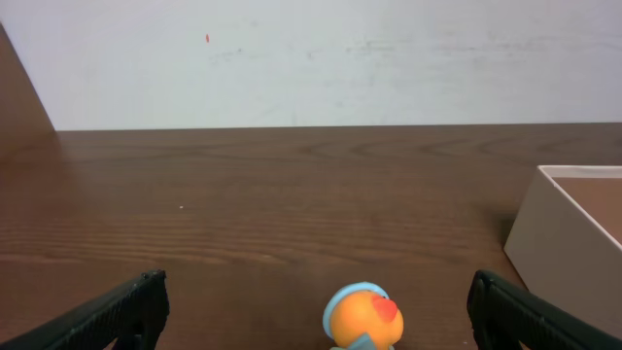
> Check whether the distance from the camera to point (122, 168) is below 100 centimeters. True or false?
True.
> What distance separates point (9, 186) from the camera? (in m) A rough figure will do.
0.46 meters.
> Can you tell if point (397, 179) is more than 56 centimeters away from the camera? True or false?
False.
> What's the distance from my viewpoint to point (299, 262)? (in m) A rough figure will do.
0.32 meters.
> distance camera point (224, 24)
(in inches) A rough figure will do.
20 inches.
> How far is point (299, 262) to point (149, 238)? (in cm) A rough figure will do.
18 centimeters.
